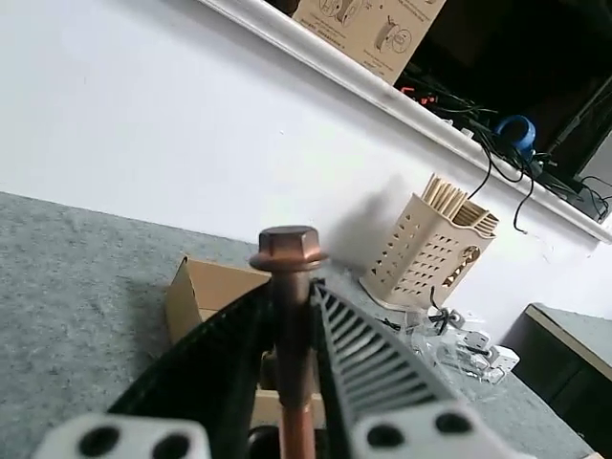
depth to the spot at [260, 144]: 0.519 m
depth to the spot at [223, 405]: 0.085 m
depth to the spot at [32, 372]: 0.258 m
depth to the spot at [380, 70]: 0.570 m
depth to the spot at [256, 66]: 0.468 m
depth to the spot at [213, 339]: 0.106 m
